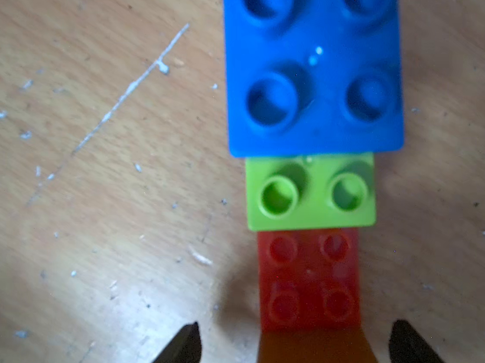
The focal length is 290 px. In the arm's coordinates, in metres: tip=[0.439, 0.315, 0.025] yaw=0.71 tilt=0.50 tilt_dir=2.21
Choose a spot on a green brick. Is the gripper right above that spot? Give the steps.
Green brick: at (313, 192)
Spot straight below the gripper: (288, 338)
Error right in the picture ≈ 0.005 m
Error up in the picture ≈ 0.046 m
Picture right, in the arm's axes = (cos(yaw), sin(yaw)) = (cos(0.71), sin(0.71)) = (0.758, 0.652)
Picture up, in the arm's axes = (-sin(yaw), cos(yaw)) = (-0.652, 0.758)
Move = error right × picture right + error up × picture up = 0.005 × (0.758, 0.652) + 0.046 × (-0.652, 0.758) = (-0.026, 0.038) m
Target = tip + move = (0.439, 0.315) + (-0.026, 0.038) = (0.413, 0.353) m
Length of the move = √((-0.026)² + 0.038²) = 0.046 m
Lined up (within 0.02 m)? 0.046 ≥ 0.02, so no
